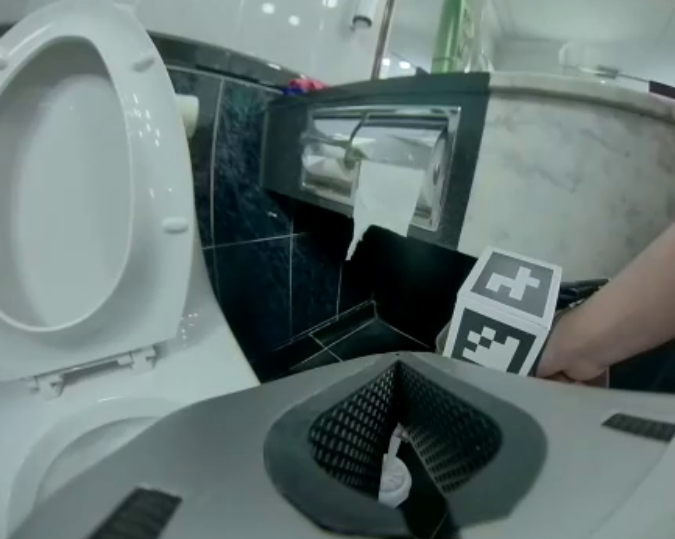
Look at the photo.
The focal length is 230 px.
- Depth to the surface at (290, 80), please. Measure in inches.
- ~20.2 inches.
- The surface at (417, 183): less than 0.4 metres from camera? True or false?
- True.
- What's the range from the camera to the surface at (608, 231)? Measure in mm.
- ~133 millimetres.
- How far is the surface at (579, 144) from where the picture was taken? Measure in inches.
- ~5.2 inches.
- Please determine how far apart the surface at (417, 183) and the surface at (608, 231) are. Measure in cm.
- ~22.0 centimetres.
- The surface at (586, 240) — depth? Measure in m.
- ~0.152 metres.
